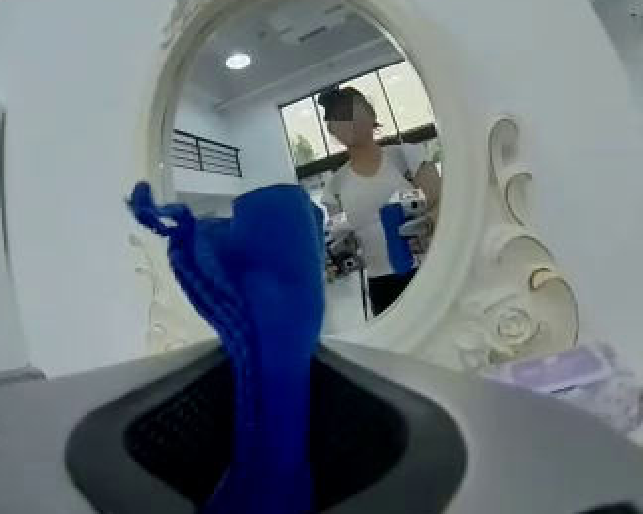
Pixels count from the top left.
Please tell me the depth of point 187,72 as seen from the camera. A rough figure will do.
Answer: 17 inches
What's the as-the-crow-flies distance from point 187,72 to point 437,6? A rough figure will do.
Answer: 17 inches
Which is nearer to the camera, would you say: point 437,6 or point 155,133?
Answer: Point 437,6
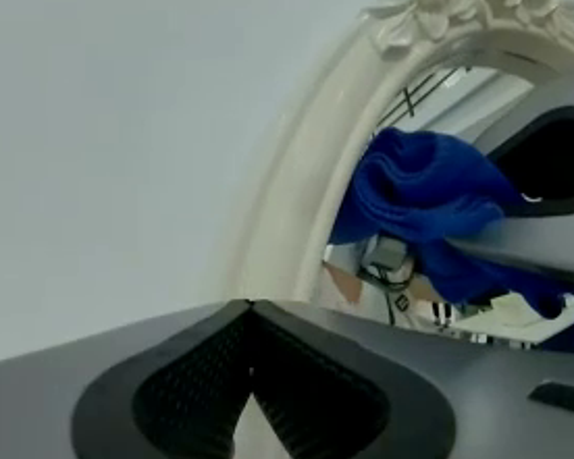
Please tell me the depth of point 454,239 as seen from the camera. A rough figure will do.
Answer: 6 inches
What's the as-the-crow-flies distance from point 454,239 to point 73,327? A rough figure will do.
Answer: 7 inches
